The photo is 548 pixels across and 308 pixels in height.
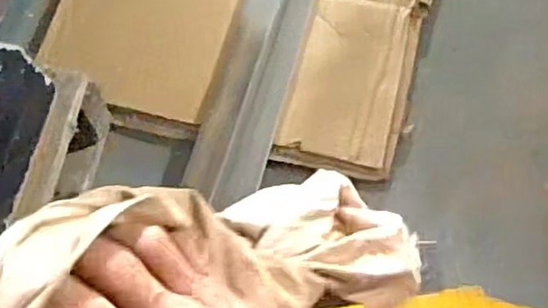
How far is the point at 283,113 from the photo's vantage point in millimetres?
730

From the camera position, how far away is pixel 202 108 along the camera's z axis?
73.6 centimetres

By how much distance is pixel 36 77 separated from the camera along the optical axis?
1.977 ft

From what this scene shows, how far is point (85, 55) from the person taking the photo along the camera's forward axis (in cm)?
74.1

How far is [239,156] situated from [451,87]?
0.311 metres

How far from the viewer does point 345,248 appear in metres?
0.414

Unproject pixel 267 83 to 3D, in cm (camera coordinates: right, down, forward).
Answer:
(-0.8, -8.5, 73.4)

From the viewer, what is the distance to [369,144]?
727 mm

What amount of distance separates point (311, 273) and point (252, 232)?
0.046 metres

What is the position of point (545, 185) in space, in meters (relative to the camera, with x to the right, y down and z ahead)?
(0.335, 0.038, 0.757)

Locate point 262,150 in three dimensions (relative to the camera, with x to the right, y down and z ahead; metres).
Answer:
(-0.012, -0.004, 0.708)

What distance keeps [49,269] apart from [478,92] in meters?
0.656

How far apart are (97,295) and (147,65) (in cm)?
51.0

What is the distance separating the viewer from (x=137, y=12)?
770 mm

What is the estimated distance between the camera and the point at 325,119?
2.421 feet

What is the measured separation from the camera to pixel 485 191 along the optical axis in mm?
778

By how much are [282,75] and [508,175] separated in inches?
12.27

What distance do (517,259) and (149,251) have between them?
574 mm
